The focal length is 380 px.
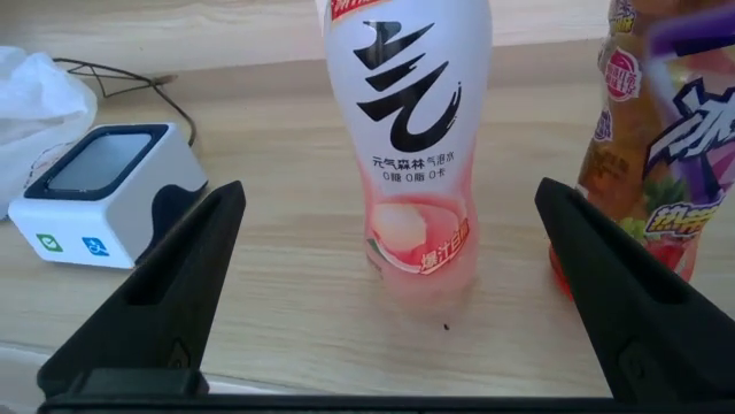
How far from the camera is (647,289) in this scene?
8.2 centimetres

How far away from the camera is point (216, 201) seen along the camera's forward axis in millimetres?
108

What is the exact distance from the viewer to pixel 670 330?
0.070m

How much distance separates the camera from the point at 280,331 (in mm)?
230

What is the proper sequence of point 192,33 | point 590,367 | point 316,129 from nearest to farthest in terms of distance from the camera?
point 590,367
point 316,129
point 192,33

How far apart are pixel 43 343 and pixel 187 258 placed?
253 mm

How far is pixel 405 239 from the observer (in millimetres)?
187

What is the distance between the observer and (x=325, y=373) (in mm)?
206

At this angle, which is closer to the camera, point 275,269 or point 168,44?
point 275,269

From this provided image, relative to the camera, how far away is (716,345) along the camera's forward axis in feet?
0.221

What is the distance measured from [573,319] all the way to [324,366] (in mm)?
139

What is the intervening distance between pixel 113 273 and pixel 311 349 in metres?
0.179

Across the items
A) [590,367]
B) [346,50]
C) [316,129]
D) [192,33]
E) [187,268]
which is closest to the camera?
[187,268]

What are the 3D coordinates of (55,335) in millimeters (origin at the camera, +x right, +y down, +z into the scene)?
(-211, 86, 256)

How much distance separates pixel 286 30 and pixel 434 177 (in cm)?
50.9

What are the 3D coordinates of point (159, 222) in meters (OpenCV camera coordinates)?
(-0.166, 0.012, 0.302)

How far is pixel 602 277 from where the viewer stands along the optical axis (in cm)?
8.7

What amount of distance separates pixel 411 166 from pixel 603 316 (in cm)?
8.9

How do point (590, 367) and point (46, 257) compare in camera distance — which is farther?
point (46, 257)

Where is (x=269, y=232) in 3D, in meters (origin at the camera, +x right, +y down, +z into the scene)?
(-0.077, 0.020, 0.299)

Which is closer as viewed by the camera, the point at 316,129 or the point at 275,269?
the point at 275,269

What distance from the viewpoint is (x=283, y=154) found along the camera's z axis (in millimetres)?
389

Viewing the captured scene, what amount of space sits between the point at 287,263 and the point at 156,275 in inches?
7.41
